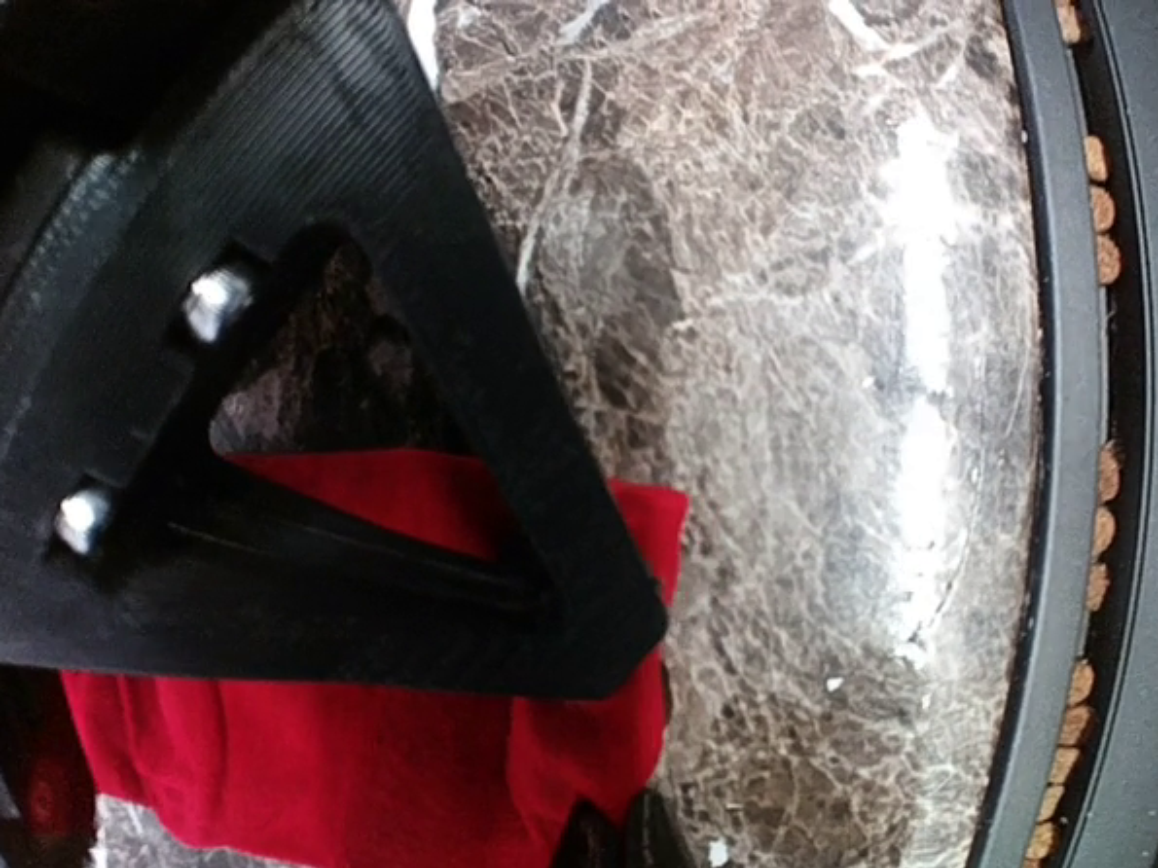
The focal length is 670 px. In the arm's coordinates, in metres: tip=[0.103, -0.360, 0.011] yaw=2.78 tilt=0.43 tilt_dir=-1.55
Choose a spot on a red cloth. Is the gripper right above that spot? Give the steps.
Red cloth: pixel (431, 802)
Spot straight below the gripper: (626, 801)
Gap right in the picture ≈ -0.033 m
Gap up in the picture ≈ -0.004 m
Picture right, in the arm's axes = (cos(yaw), sin(yaw)) = (cos(2.78), sin(2.78)) = (-0.935, 0.354)
Picture up, in the arm's axes = (-sin(yaw), cos(yaw)) = (-0.354, -0.935)
Move = gap right × picture right + gap up × picture up = -0.033 × (-0.935, 0.354) + (-0.004) × (-0.354, -0.935) = (0.032, -0.008) m
Goal = tip + move = (0.103, -0.360) + (0.032, -0.008) = (0.135, -0.368) m
Distance to move = √(0.032² + (-0.008)²) = 0.033 m
Lined up (within 0.02 m)? 0.033 ≥ 0.02, so no
